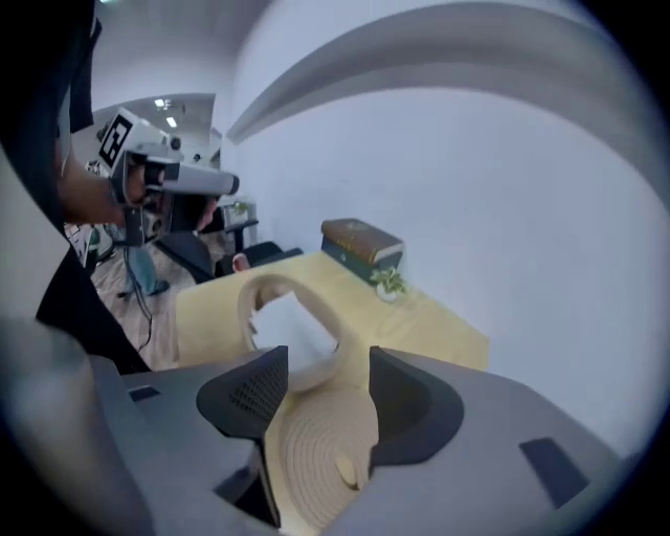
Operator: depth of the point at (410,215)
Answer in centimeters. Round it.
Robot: Approximately 44 cm.
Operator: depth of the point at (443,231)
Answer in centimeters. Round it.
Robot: Approximately 38 cm.
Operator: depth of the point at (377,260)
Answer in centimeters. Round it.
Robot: Approximately 40 cm.
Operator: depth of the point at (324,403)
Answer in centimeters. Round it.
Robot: Approximately 20 cm.
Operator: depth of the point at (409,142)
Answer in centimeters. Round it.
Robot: Approximately 36 cm.
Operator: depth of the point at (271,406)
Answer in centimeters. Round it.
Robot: Approximately 8 cm.
